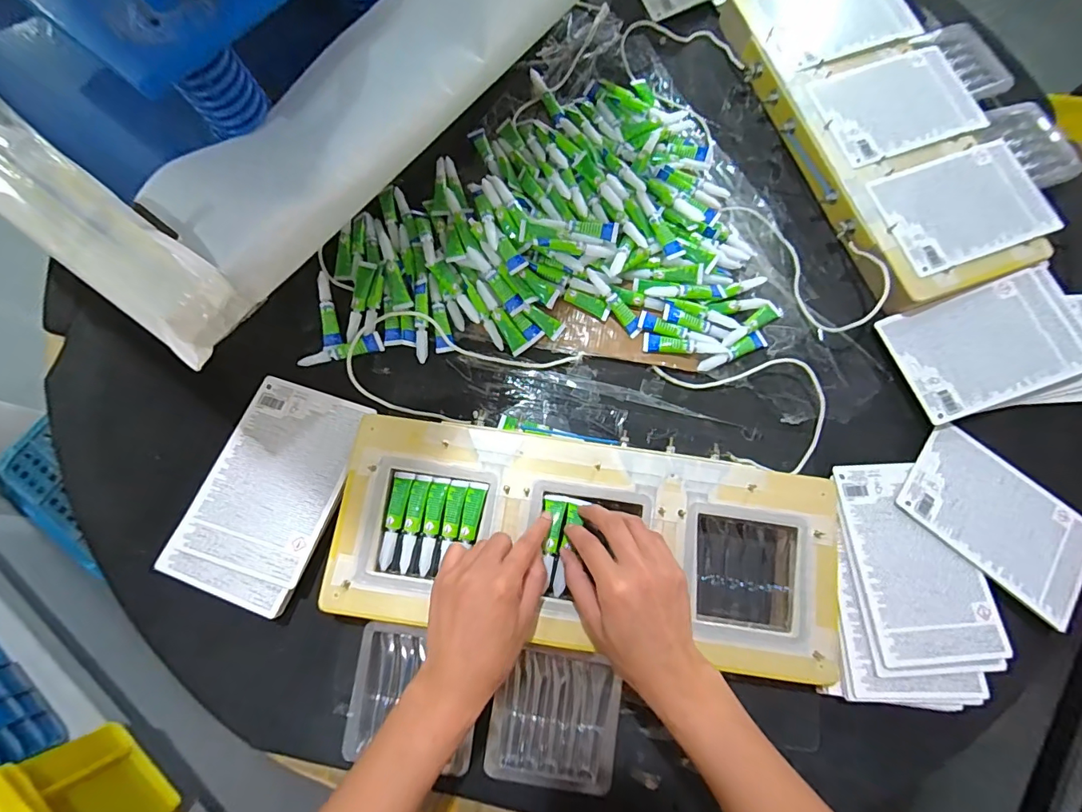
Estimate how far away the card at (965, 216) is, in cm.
49.5
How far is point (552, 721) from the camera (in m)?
0.391
